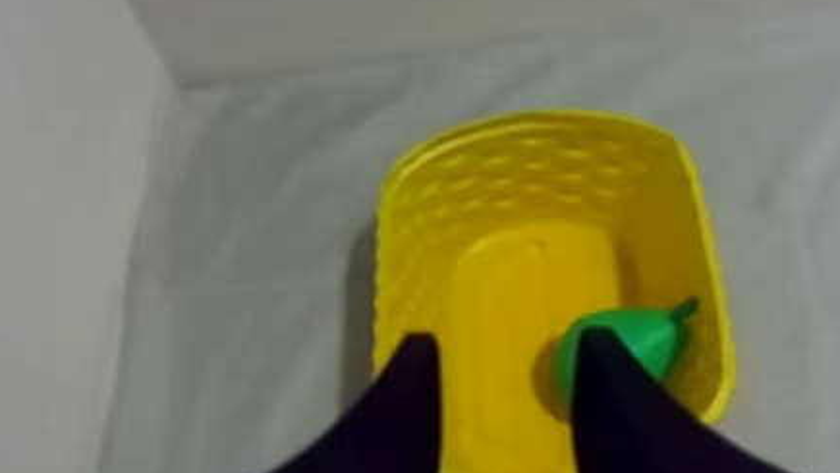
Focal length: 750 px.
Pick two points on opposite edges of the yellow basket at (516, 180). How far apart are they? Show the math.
Real size ≈ 20.0 cm
Edge pixels: (373, 335), (721, 272)
Size in pixels = √((721 − 373)² + (335 − 272)²) = 354 px
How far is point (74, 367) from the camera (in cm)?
49.8
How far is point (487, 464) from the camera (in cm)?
46.3
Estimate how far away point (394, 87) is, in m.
0.665
